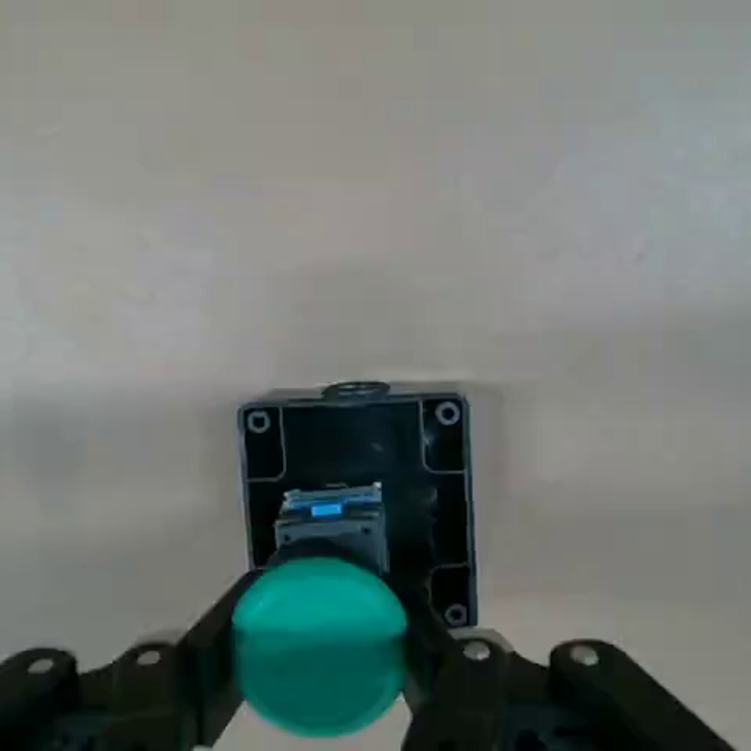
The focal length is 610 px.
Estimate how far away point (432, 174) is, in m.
0.206
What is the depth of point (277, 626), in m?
0.128
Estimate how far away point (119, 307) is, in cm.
22.0
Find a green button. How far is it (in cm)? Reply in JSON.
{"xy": [319, 625], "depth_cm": 12.8}
